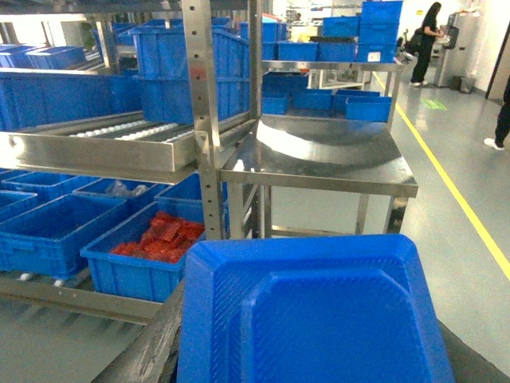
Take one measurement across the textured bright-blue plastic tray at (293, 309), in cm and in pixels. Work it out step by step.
Physical size ~ 5.2 cm
Edges: (183, 309), (433, 309)
Size in the image = 433 - 183 = 250 px
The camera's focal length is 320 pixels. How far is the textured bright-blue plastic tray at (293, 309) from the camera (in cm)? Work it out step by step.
Distance = focal length * physical size / size in the image = 320 * 5.2 / 250 = 6.7 cm
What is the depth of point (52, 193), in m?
1.614
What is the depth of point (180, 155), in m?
0.797
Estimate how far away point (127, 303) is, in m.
1.052
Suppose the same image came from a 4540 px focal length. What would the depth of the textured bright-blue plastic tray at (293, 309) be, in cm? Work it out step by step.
Distance = focal length * physical size / size in the image = 4540 * 5.2 / 250 = 94.4 cm
